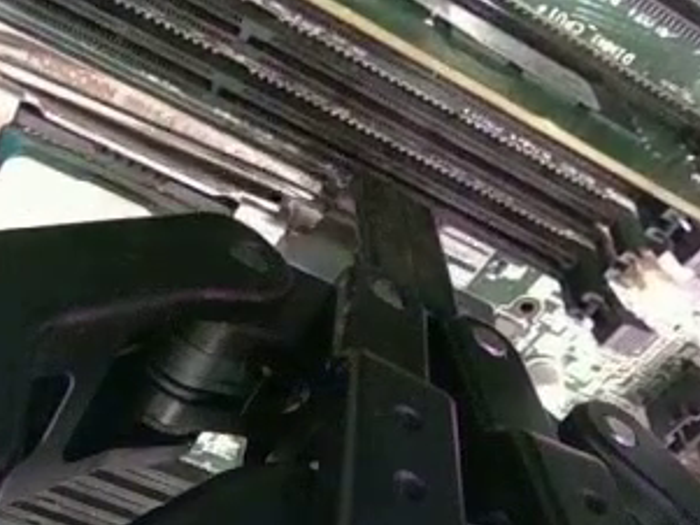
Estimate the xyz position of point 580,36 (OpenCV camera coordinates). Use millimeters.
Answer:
(36, -36, 148)

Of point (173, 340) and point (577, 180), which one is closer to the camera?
point (173, 340)

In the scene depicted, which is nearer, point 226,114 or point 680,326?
point 226,114

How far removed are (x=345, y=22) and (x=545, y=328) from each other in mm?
78

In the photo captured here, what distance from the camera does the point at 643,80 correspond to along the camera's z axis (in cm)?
15.3

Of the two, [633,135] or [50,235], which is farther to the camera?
[633,135]

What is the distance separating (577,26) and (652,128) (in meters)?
0.02

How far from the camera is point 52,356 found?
0.09m

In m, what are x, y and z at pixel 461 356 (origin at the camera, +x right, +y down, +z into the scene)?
(0.014, 0.012, 0.120)

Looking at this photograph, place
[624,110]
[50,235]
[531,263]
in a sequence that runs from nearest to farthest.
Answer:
[50,235] → [624,110] → [531,263]

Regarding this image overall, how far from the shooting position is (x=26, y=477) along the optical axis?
0.299 feet

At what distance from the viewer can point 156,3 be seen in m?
0.14

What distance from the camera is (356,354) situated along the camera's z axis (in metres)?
0.10

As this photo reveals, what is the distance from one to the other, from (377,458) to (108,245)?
0.04 meters

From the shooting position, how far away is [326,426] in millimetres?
91

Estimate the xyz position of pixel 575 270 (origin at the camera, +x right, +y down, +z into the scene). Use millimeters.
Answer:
(41, 2, 168)

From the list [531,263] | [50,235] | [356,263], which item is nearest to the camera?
[50,235]

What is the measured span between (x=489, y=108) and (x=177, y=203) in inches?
2.20

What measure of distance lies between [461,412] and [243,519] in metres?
0.04

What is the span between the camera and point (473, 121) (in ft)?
0.51

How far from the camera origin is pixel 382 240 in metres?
0.14

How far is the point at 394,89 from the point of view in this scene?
0.15 metres
